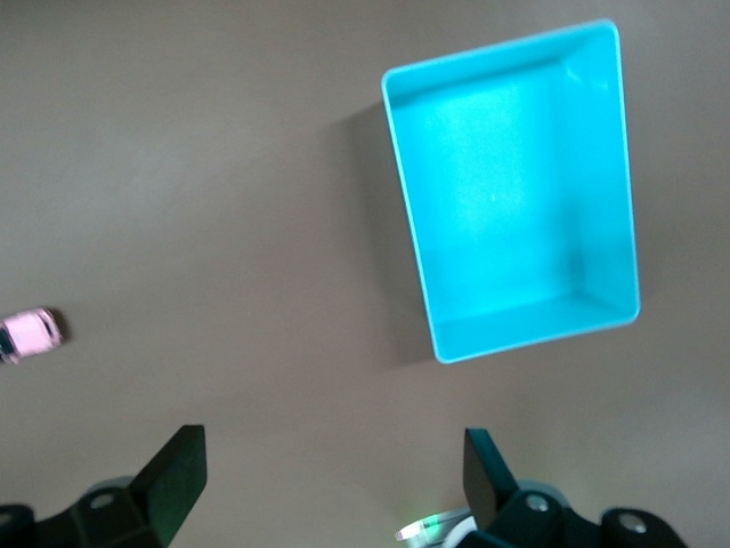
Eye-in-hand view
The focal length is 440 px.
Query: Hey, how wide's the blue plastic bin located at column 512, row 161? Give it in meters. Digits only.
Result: 0.251
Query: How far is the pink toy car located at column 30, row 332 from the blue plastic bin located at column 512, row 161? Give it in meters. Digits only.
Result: 0.660
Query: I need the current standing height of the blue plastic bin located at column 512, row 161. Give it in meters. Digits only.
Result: 0.094
